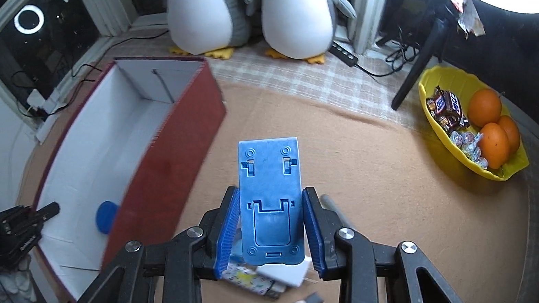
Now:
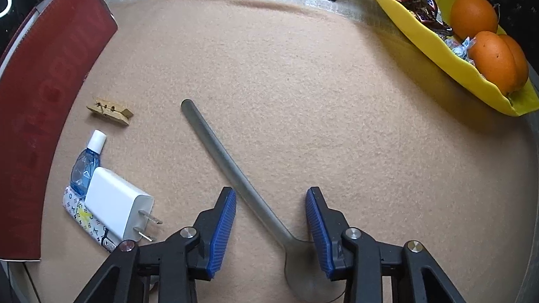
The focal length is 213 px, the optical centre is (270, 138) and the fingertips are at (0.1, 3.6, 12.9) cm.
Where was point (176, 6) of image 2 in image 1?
[284, 105]
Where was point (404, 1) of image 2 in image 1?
[441, 111]
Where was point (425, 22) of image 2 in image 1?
[452, 126]
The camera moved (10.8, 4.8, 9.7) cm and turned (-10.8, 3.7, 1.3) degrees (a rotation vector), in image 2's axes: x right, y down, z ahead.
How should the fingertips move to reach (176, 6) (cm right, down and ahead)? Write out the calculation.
In image 1: (284, 105)
Lens distortion: too large to triangulate
Depth: about 19.3 cm
Right of the camera: about -10.8 cm
Down from the camera: about -15.2 cm
From the fingertips = (right, down, depth) - fingertips = (-10.8, -15.2, 19.3) - (0.1, 3.6, 12.9) = (-10.9, -18.8, 6.4) cm
Between the fingers? no
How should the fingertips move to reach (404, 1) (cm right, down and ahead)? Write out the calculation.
In image 1: (441, 111)
Lens distortion: too large to triangulate
Depth: about 15.2 cm
Right of the camera: about 13.9 cm
Down from the camera: about -14.1 cm
From the fingertips = (right, down, depth) - fingertips = (13.9, -14.1, 15.2) - (0.1, 3.6, 12.9) = (13.8, -17.7, 2.3) cm
Between the fingers? no
